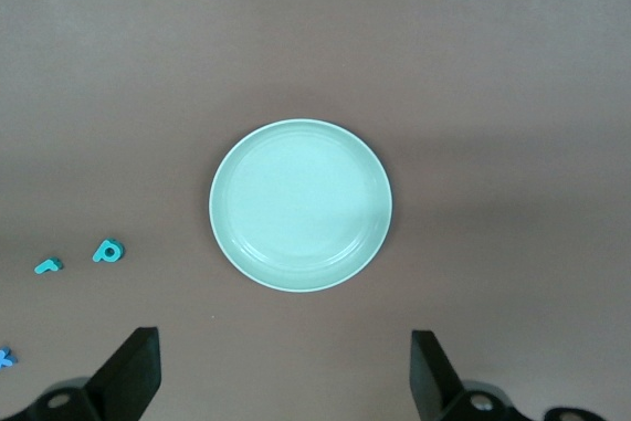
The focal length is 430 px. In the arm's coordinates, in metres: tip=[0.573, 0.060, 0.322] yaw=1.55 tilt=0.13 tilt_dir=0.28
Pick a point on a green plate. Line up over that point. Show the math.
Green plate: pixel (301, 204)
Where the gripper would land: (293, 169)
Offset right in the image: about 0.008 m
Offset up in the image: about -0.043 m
Image right, in the arm's axes = (cos(yaw), sin(yaw)) = (cos(1.55), sin(1.55)) = (0.021, 1.000)
Image up, in the arm's axes = (-sin(yaw), cos(yaw)) = (-1.000, 0.021)
Move = offset right * image right + offset up * image up = 0.008 * (0.021, 1.000) + (-0.043) * (-1.000, 0.021) = (0.043, 0.007) m
Target = tip + move = (0.573, 0.060) + (0.043, 0.007) = (0.616, 0.067) m
Length of the move = sqrt(0.043^2 + 0.007^2) = 0.044 m
Lined up before the move (within 0.02 m)? 0.044 >= 0.02, so no
